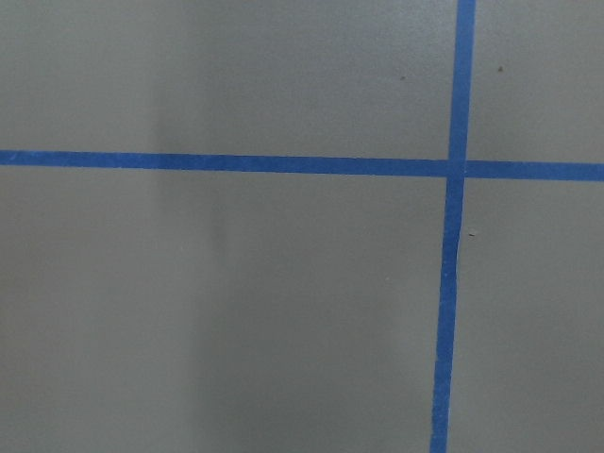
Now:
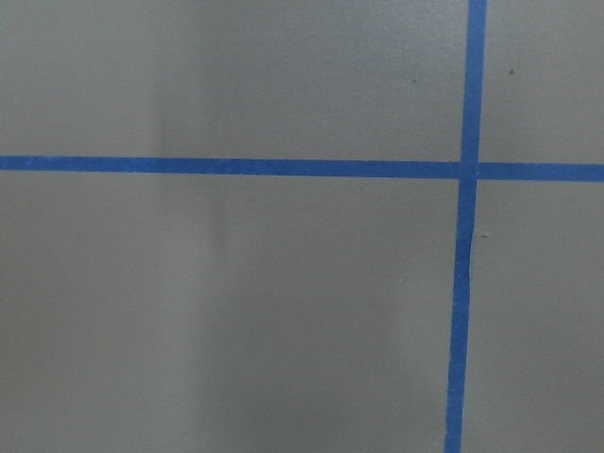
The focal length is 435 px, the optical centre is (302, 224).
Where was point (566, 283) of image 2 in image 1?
[553, 283]
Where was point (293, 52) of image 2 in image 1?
[280, 47]
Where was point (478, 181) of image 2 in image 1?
[466, 180]
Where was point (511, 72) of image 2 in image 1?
[500, 69]
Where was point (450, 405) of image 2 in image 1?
[436, 404]
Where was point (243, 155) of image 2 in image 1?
[229, 151]
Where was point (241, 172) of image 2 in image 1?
[227, 168]
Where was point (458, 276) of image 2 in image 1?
[445, 274]
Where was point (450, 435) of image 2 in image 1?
[436, 435]
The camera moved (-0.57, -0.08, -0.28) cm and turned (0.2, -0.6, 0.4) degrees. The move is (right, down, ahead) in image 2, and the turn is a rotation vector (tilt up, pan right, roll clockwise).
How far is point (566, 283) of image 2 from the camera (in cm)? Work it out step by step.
Match in image 1: (553, 283)
Lens distortion: small
With the camera's turn undone = (553, 283) rotated by (-0.2, 0.6, -0.4) degrees = (560, 283)
Parallax in x = 560 − 566 = -6 px, too small to triangulate
Estimated depth ≈ 25.8 cm
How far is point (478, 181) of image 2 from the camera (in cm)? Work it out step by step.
Match in image 1: (466, 180)
Lens distortion: small
With the camera's turn undone = (466, 180) rotated by (-0.2, 0.6, -0.4) degrees = (471, 180)
Parallax in x = 471 − 478 = -7 px, too small to triangulate
Estimated depth ≈ 26.0 cm
